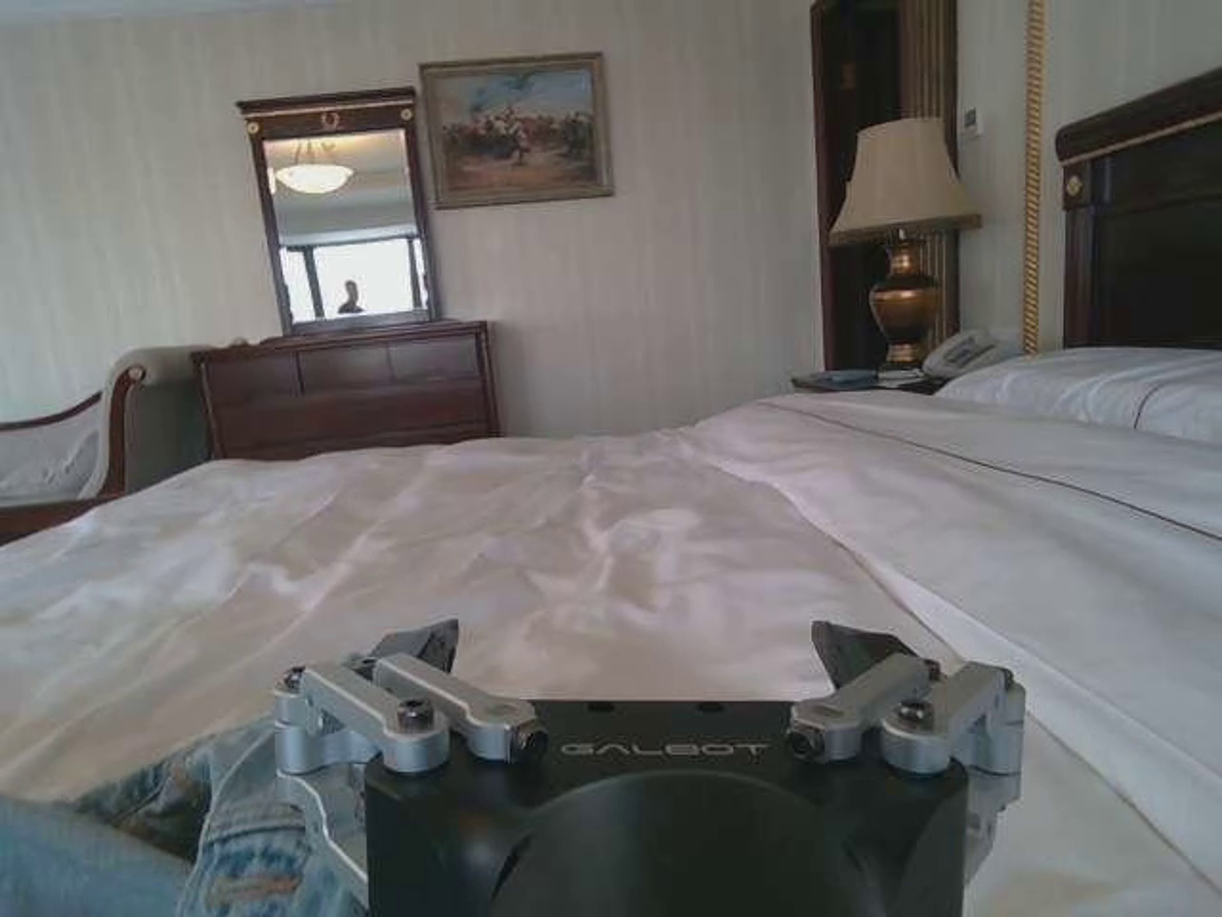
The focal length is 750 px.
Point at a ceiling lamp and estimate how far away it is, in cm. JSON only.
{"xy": [312, 176], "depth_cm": 323.2}
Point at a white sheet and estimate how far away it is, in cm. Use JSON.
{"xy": [659, 564], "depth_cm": 70.2}
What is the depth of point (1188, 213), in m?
1.477
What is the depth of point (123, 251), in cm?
324.7
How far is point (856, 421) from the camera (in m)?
1.078
